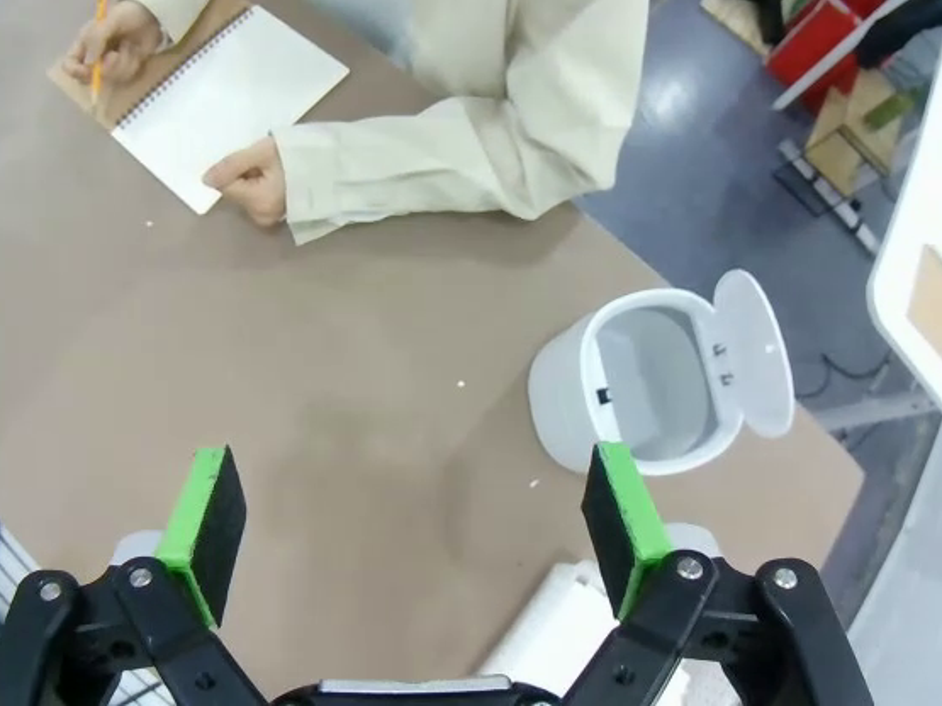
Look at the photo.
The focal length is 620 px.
> Which way must the camera pan, right or left, for the notebook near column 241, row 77 to leave the frame without ever passing the middle?
Right
> Turning the picture 90 degrees clockwise into portrait, which half would hold the notebook, the bottom or top?
Top
